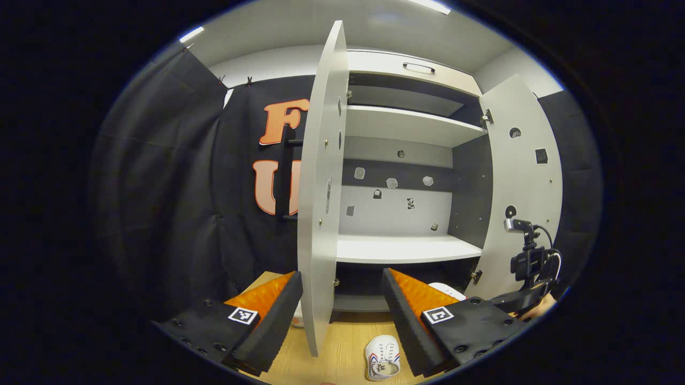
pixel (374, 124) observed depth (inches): 20
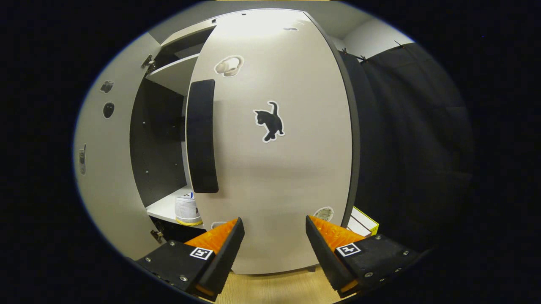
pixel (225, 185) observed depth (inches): 7
